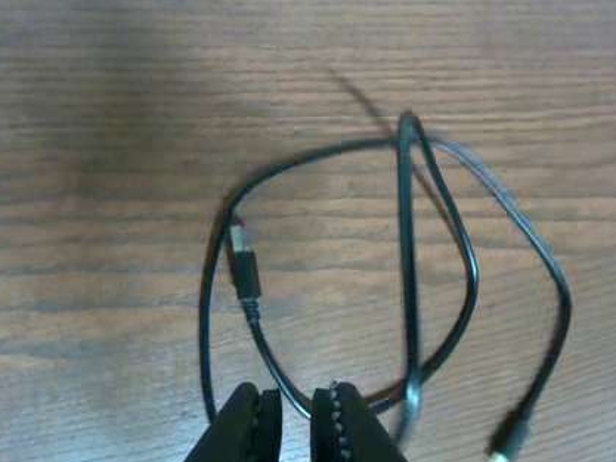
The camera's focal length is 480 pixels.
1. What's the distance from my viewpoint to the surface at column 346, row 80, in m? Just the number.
0.256
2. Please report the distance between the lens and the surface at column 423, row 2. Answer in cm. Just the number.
28.0
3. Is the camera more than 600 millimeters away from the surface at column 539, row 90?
No
